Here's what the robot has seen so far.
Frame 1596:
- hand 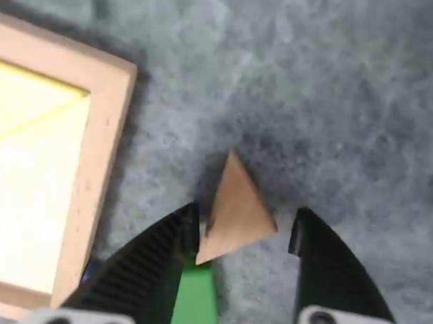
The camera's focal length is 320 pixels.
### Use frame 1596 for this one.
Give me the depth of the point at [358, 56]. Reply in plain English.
9.5 cm.

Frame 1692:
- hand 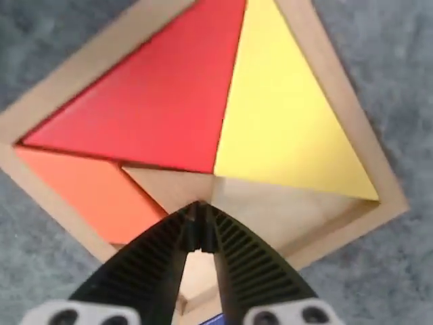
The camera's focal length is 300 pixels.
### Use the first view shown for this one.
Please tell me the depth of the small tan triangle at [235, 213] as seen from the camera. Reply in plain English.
I'd say 11.2 cm.

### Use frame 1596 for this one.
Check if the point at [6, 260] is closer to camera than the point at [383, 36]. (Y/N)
N

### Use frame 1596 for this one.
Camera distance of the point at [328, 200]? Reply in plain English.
Roughly 11.7 cm from the viewpoint.

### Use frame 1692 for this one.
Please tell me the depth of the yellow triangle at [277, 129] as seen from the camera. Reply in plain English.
11.4 cm, roughly.

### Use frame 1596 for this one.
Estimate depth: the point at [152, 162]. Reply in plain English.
11.5 cm, roughly.

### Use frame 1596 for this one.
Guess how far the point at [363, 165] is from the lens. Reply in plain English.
Depth: 11.0 cm.

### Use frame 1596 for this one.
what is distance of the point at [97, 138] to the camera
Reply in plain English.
I'd say 10.1 cm.

